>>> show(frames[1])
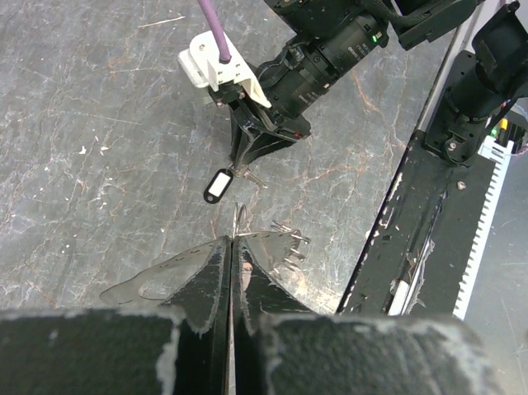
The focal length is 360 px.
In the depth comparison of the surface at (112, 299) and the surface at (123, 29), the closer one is the surface at (112, 299).
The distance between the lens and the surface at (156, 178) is 41.8 cm.
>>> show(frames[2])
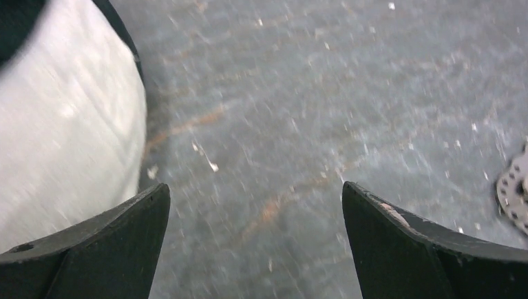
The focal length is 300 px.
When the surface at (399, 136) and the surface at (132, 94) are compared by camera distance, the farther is the surface at (399, 136).
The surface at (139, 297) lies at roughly 10.9 cm from the camera.
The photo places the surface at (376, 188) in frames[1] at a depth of 46.1 cm.
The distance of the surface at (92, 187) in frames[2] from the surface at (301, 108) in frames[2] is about 17.9 cm.
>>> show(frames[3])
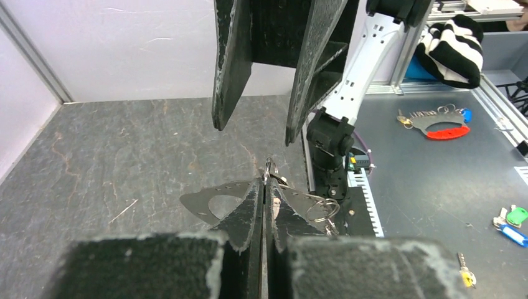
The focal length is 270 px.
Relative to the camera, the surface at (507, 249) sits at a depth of 48.3 cm.
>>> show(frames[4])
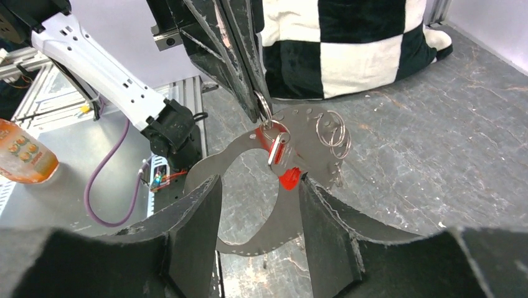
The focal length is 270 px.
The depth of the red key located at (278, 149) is 15.3 cm.
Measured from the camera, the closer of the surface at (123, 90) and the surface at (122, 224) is the surface at (123, 90).
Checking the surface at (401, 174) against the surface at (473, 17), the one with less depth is the surface at (401, 174).
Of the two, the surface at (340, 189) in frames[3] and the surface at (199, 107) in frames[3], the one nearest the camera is the surface at (340, 189) in frames[3].
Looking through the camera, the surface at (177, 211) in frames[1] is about 40.8 cm away.
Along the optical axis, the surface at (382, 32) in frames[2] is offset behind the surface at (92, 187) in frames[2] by 18.2 cm.
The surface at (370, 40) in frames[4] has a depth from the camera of 51.3 cm.
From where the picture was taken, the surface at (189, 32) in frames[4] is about 17.0 cm away.
